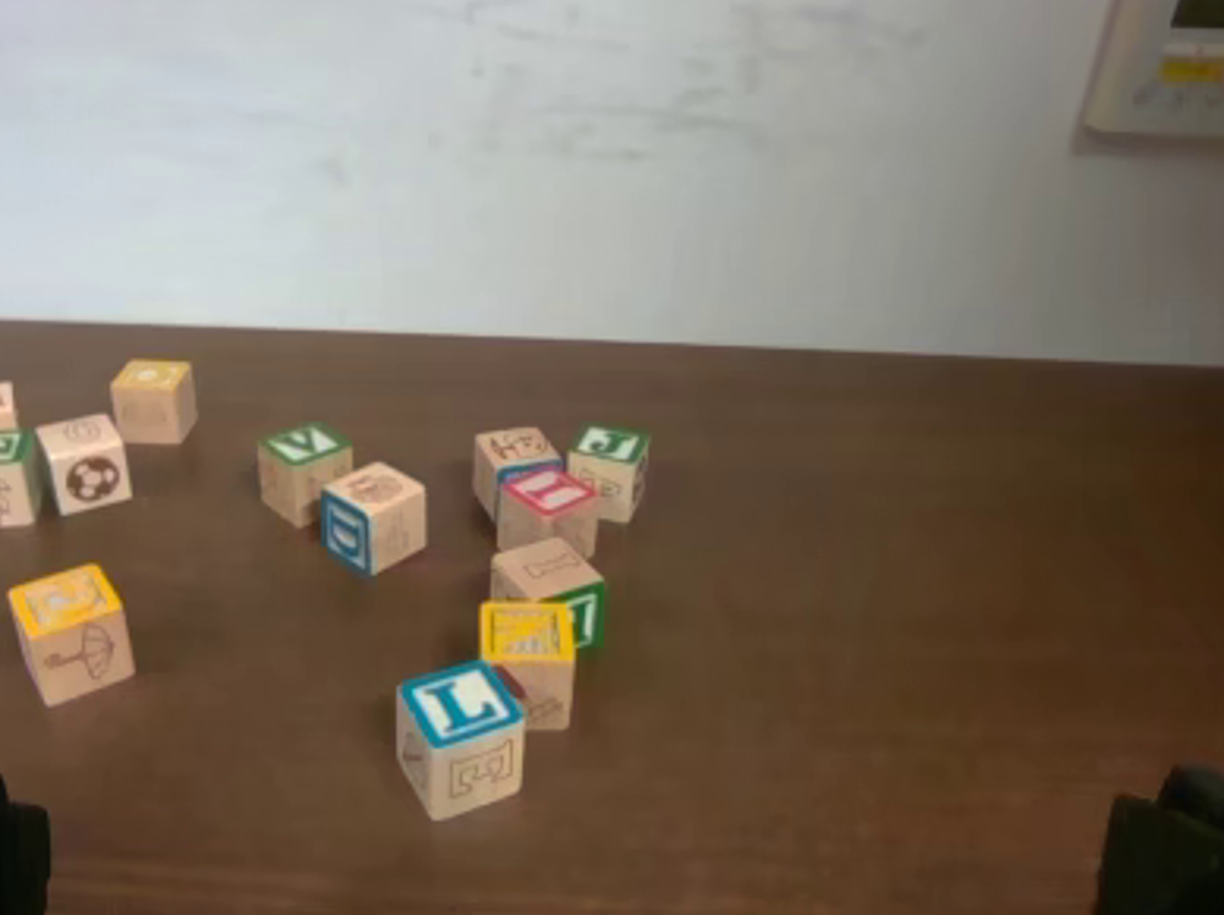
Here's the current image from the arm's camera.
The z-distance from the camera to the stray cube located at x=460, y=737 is 0.293 meters.
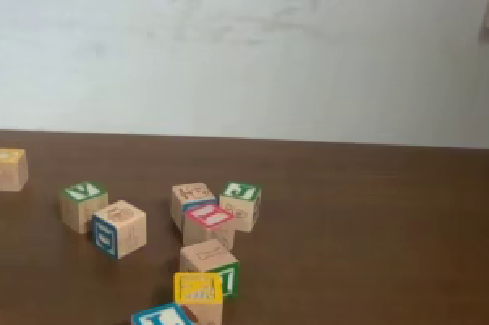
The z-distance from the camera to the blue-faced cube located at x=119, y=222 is 0.399 meters.
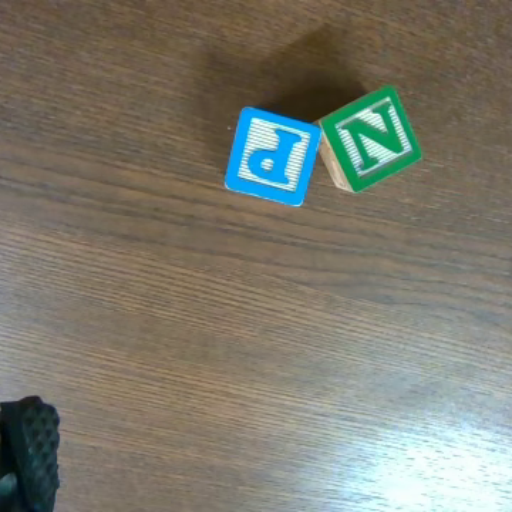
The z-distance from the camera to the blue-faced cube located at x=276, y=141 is 0.167 meters.
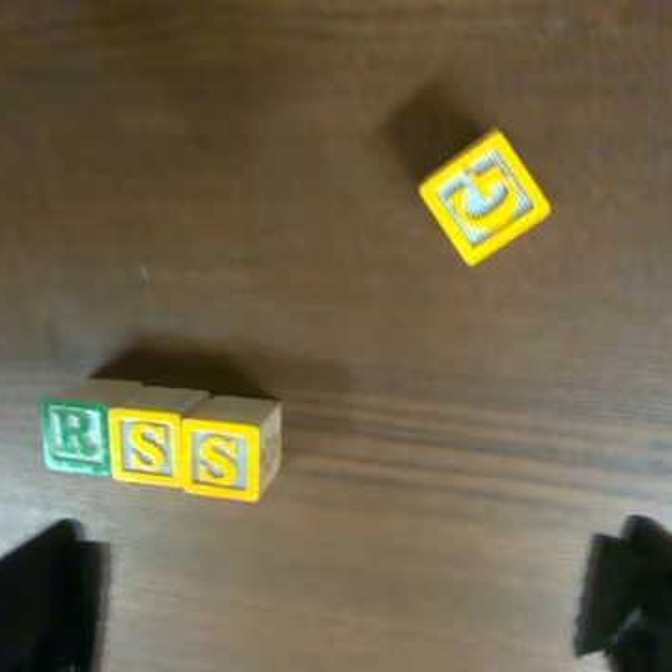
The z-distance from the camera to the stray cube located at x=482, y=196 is 0.189 meters.
